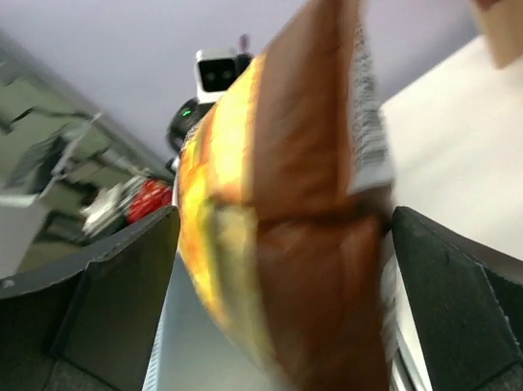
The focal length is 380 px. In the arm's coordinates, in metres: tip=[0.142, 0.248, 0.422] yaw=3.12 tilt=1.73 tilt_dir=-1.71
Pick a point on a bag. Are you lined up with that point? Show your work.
Bag: at (286, 171)
Spot straight below the gripper: (284, 213)
Gap right in the picture ≈ 0.016 m
Gap up in the picture ≈ -0.005 m (measured in the arm's xy plane; from this camera angle, the point appears above the landing spot)
Picture right, in the arm's axes = (cos(yaw), sin(yaw)) = (cos(3.12), sin(3.12)) = (-1.000, 0.022)
Picture up, in the arm's axes = (-sin(yaw), cos(yaw)) = (-0.022, -1.000)
Move = gap right * picture right + gap up * picture up = 0.016 * (-1.000, 0.022) + (-0.005) * (-0.022, -1.000) = (-0.016, 0.005) m
Target = tip + move = (0.142, 0.248) + (-0.016, 0.005) = (0.126, 0.253) m
Length of the move = sqrt((-0.016)^2 + 0.005^2) = 0.017 m
Lined up (within 0.02 m)? 0.017 < 0.02, so yes
